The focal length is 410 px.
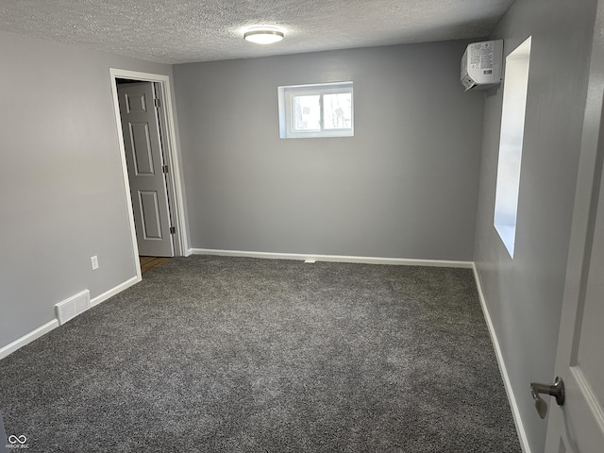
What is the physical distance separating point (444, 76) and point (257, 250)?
2.82 meters

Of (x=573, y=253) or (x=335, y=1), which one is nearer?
(x=573, y=253)

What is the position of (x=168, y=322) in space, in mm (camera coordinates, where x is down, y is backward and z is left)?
(793, -3361, 1106)

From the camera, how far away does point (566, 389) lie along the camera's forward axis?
0.87 metres

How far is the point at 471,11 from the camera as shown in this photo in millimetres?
2889

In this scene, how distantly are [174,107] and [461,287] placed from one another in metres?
3.74

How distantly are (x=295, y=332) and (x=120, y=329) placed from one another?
1.42 metres

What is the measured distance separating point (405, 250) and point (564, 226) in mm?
3130

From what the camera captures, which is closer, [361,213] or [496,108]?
[496,108]

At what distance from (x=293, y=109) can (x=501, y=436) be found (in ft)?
12.1

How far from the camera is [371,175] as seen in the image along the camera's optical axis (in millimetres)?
4375

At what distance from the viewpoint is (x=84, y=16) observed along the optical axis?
8.54ft

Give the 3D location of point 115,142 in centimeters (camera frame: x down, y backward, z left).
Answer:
(-80, -391, 180)

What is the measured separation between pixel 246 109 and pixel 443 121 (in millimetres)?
2122

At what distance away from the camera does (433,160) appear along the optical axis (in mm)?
4172

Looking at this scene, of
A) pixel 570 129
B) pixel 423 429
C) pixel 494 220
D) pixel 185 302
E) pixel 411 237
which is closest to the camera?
pixel 570 129

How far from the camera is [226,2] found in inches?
96.9

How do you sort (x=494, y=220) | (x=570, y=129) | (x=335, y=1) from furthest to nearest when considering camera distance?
(x=494, y=220) → (x=335, y=1) → (x=570, y=129)

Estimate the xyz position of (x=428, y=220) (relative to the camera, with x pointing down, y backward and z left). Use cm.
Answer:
(-7, -434, -136)

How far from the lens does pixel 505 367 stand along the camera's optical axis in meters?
2.42

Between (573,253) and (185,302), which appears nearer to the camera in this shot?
(573,253)

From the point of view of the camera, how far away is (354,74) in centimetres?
420

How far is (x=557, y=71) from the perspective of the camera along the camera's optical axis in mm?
1567
